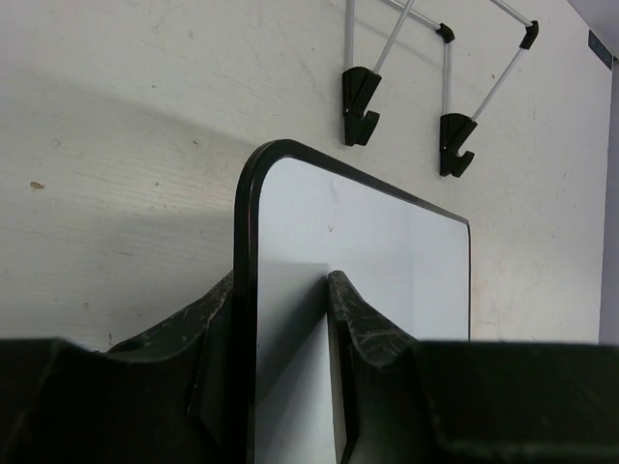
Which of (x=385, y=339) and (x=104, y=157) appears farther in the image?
(x=104, y=157)

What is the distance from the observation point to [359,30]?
1.229ft

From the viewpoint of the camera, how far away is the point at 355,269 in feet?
0.536

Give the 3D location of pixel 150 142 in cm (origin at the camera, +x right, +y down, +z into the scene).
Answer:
(-10.8, -6.6, 26.8)

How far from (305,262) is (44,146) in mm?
199

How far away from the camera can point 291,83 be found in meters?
0.332

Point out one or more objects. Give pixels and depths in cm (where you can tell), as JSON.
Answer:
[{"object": "whiteboard", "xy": [387, 261], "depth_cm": 18.6}, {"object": "wire stand", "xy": [445, 135]}]

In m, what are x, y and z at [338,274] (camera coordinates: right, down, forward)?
(0.014, 0.015, 0.146)

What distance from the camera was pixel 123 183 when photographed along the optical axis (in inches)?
10.16

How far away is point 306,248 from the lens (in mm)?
139

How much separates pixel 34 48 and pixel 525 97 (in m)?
0.591

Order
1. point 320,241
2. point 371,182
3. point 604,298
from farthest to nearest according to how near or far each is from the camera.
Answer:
point 604,298 → point 371,182 → point 320,241

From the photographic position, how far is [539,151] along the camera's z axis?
56.8cm

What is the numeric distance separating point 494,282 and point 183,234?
411 millimetres

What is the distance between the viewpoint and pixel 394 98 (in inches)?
15.76

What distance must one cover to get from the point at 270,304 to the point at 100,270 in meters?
0.191

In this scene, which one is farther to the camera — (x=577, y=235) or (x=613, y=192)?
(x=613, y=192)

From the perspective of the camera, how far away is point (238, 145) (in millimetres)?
304
